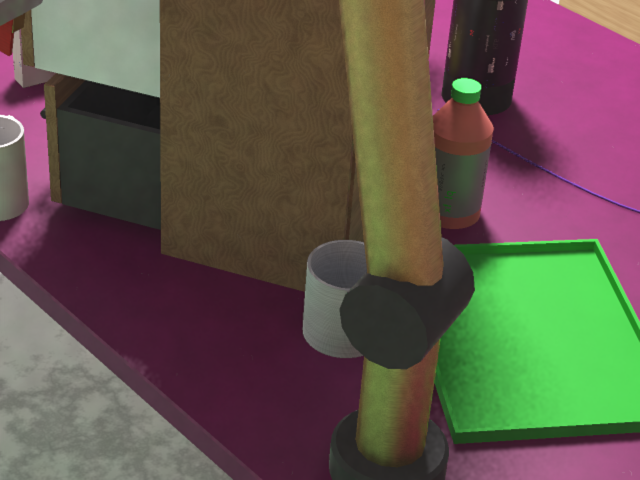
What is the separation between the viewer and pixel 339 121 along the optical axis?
132.5 cm

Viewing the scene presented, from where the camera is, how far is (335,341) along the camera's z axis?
136.3 centimetres

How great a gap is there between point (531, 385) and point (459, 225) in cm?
25.8

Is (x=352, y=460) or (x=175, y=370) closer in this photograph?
(x=352, y=460)

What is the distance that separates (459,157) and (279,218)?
8.57 inches

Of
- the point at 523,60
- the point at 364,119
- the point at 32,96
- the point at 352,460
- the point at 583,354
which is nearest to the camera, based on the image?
the point at 364,119

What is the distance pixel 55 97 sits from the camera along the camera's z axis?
1.45 metres

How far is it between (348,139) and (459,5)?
1.402 ft

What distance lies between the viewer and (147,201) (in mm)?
1486

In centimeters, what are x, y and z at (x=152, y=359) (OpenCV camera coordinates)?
(-15.9, 11.3, 135.6)

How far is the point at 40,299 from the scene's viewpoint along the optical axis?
56.81 inches

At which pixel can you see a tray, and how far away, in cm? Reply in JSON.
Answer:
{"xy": [541, 346], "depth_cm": 140.1}

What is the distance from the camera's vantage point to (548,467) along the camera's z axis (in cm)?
127.1

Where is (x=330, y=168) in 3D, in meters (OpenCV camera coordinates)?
(0.010, -0.068, 1.358)

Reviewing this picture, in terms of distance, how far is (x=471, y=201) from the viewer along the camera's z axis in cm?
154.2

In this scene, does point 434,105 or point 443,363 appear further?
point 434,105

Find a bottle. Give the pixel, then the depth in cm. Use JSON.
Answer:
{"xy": [461, 155], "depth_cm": 150.1}

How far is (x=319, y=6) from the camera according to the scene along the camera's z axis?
4.151 feet

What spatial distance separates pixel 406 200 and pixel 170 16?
14.78 inches
